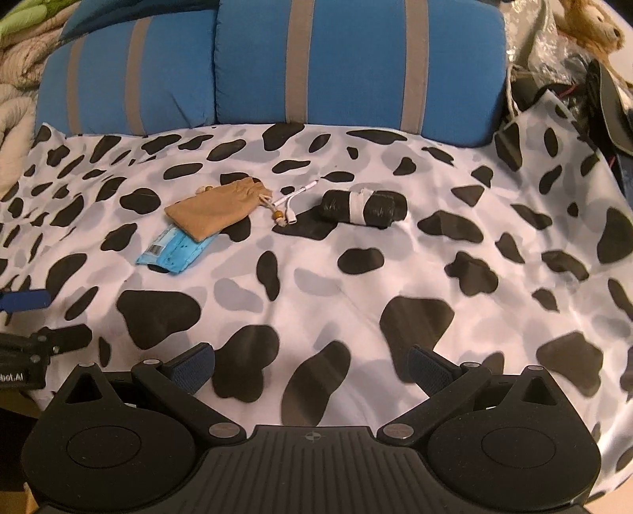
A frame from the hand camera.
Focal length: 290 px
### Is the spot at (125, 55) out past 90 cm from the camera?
No.

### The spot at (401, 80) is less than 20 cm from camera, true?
No.

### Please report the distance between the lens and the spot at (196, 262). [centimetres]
32.2

